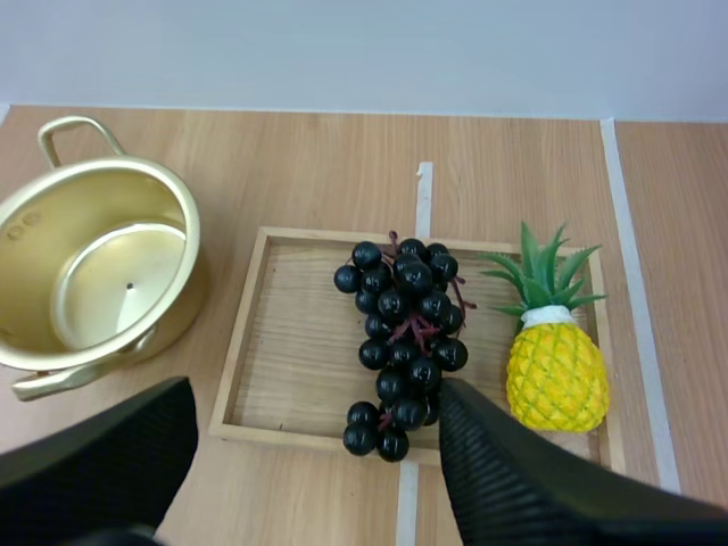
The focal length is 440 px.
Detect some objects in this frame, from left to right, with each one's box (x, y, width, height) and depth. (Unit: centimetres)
- gold metal pot: [0, 116, 207, 284], 36.9 cm
- wooden tray: [210, 228, 414, 245], 31.9 cm
- black grape bunch: [333, 231, 144, 231], 28.1 cm
- yellow toy pineapple: [483, 223, 127, 209], 25.0 cm

